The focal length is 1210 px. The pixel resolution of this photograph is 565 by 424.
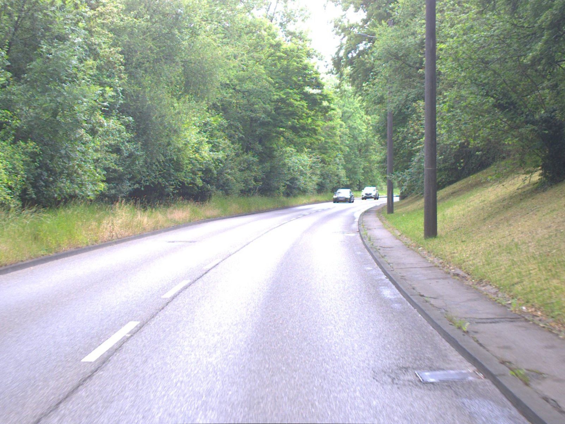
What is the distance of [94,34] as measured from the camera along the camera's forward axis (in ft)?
111

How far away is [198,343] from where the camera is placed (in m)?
11.8

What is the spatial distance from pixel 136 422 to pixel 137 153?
34478mm

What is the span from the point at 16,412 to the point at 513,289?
372 inches

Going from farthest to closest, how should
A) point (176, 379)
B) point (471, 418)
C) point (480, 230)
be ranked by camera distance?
1. point (480, 230)
2. point (176, 379)
3. point (471, 418)

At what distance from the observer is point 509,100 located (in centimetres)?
3250

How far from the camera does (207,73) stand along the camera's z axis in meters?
45.7

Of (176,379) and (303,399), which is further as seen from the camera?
(176,379)

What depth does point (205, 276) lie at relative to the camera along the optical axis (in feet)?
67.2

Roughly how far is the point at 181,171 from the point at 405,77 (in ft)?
40.2

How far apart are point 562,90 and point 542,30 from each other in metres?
1.81

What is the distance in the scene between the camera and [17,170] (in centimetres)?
2821

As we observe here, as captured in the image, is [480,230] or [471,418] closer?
[471,418]

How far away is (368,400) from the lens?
875 centimetres

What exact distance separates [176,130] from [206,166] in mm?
11769

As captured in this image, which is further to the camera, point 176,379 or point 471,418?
point 176,379

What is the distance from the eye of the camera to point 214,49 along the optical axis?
46.2 m

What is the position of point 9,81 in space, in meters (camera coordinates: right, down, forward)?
(-6.37, -3.02, 28.09)

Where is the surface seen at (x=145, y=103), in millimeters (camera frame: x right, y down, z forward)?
(-4962, -3896, 43676)

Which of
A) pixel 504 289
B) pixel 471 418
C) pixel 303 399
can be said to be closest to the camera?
pixel 471 418

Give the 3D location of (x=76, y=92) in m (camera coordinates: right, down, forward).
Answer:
(-5.05, -2.92, 29.64)

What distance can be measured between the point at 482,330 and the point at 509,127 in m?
20.5

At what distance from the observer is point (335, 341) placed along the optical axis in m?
12.1
